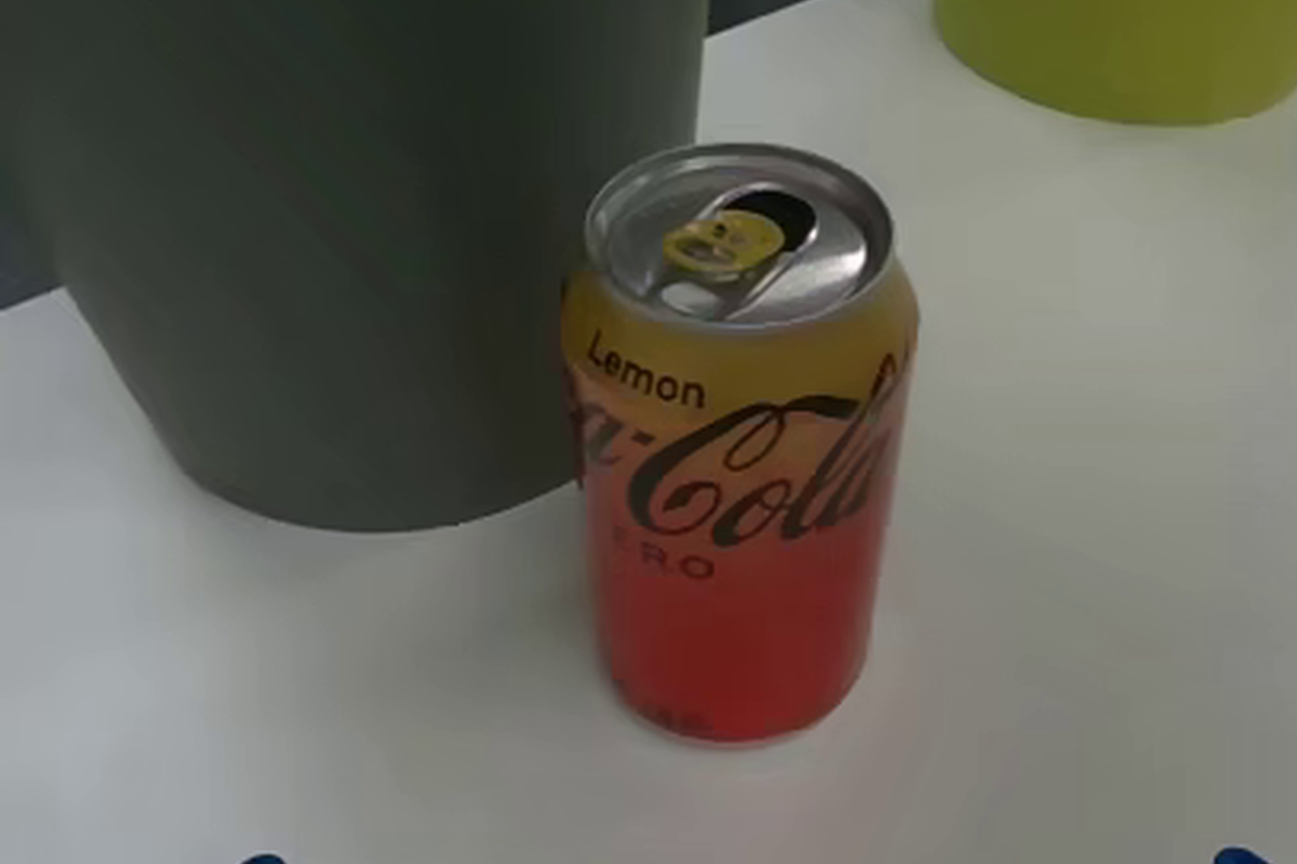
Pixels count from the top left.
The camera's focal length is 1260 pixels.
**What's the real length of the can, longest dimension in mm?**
128 mm.

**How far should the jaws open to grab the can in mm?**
58 mm.

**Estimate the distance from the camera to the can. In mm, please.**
202 mm.

